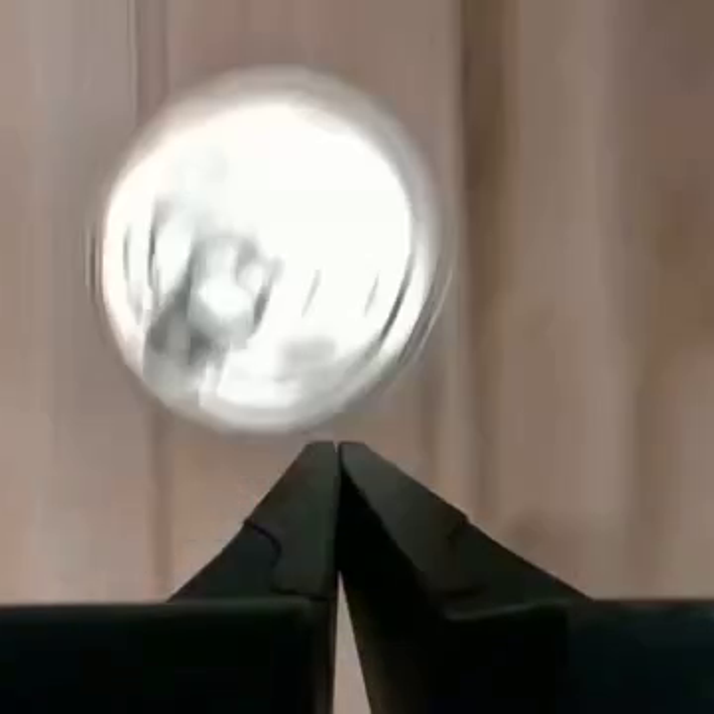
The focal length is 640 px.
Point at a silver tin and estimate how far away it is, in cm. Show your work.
Pixel: (272, 246)
Edges: (188, 93), (346, 409)
Size in the image = √((346 - 188)² + (409 - 93)²) = 353 px
Physical size ≈ 10.8 cm
Depth = focal length · physical size / size in the image = 640 · 10.8 / 353 = 19.6 cm
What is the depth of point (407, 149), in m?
0.192
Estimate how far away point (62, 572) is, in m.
0.196
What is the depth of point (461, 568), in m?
0.064
